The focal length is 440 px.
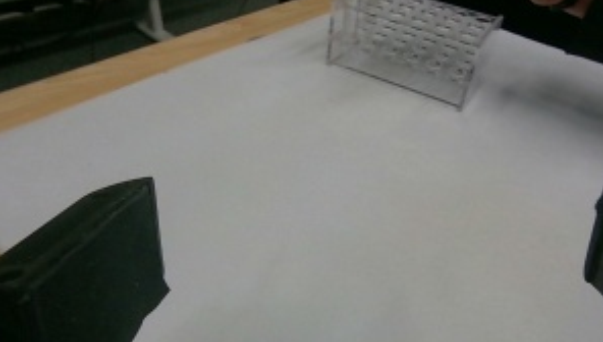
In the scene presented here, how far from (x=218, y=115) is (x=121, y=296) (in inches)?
13.27

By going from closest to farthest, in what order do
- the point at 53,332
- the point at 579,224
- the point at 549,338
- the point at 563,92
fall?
the point at 53,332
the point at 549,338
the point at 579,224
the point at 563,92

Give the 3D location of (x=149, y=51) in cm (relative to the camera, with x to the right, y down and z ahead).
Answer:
(-17.5, -13.9, 53.0)

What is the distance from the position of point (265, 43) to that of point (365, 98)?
152 millimetres

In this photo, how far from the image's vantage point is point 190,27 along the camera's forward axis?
1.986 meters

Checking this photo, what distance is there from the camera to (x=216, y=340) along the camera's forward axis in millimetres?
241

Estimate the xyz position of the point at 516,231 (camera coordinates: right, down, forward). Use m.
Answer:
(0.156, 0.044, 0.309)

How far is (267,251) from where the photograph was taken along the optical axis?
0.289 meters

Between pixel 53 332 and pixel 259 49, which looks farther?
pixel 259 49

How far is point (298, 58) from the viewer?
1.619ft

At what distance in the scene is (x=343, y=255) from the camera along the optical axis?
0.288m

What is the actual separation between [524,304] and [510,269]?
27mm

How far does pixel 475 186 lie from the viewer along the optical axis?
34.5cm

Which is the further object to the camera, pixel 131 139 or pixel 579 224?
pixel 131 139

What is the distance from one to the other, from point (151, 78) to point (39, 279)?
413 millimetres

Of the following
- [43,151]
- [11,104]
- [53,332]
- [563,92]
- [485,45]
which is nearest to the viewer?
[53,332]

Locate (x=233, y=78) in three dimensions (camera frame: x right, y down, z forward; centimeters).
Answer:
(-6.8, -9.3, 45.3)

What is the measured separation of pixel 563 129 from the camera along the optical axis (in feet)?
1.353

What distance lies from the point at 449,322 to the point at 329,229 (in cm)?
9.9

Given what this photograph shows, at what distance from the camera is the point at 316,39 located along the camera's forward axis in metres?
0.532

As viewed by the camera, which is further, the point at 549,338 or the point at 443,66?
the point at 443,66

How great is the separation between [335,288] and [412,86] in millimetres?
258

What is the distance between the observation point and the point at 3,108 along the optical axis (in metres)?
0.429
